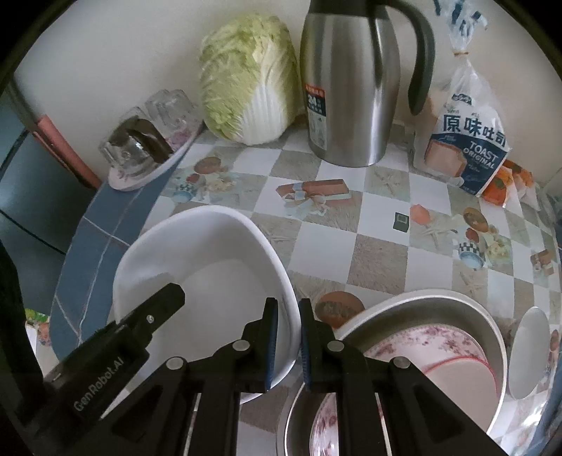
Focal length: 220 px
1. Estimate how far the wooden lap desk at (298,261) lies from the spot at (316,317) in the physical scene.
no wooden lap desk visible
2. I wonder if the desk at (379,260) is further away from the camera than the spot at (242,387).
yes
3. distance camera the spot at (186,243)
roughly 5.2 inches
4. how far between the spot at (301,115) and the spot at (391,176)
roughly 8.3 inches
